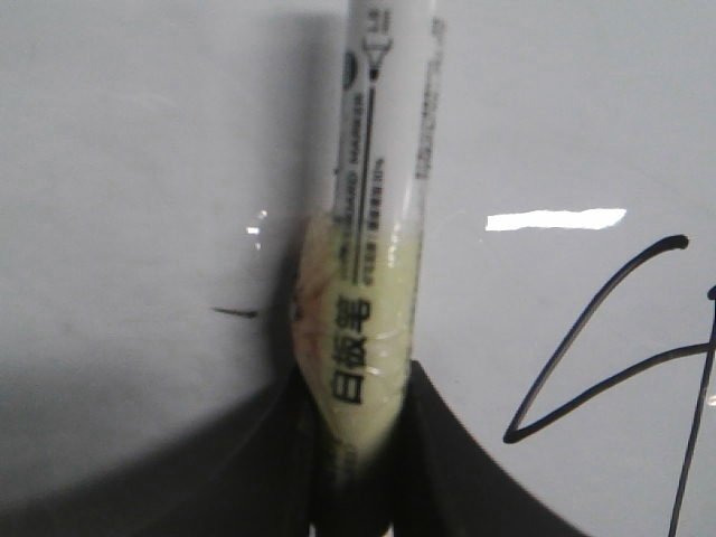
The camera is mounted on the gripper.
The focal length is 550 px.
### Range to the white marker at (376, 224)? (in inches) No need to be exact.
roughly 4 in

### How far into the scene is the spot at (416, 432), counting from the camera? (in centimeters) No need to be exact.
roughly 9 cm

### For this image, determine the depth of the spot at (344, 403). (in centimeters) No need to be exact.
roughly 10 cm

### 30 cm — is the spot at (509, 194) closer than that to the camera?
yep

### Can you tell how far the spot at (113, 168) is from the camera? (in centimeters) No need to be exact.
roughly 10 cm

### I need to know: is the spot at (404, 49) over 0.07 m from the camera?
yep

